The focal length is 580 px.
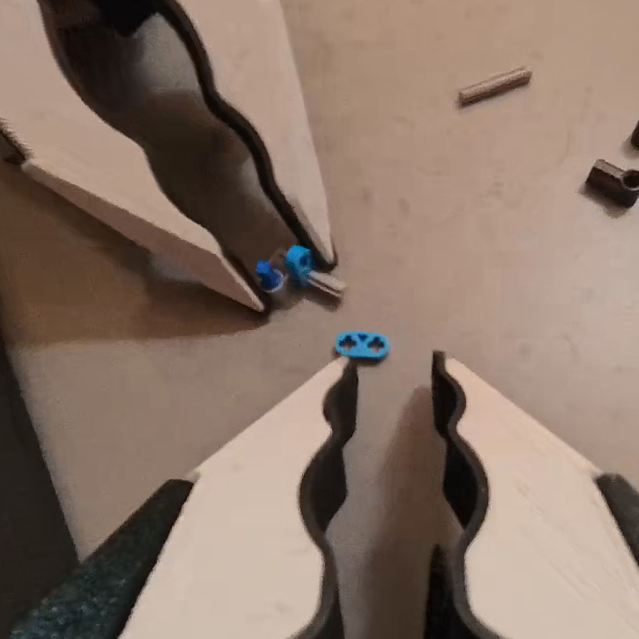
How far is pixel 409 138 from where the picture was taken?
19.4 cm

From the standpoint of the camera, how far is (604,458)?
14.1 centimetres

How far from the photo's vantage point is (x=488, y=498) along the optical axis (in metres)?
0.083

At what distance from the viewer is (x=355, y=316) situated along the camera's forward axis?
17.3 cm

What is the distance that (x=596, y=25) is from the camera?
198 mm

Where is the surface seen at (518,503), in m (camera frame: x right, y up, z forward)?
(0.031, -0.029, 0.081)

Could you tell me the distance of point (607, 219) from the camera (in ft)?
0.555

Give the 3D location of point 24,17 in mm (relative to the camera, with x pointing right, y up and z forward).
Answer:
(-57, 59, 143)

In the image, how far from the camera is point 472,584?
2.69 inches

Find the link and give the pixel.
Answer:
[362,344]

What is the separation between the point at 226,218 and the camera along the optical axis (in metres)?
0.195
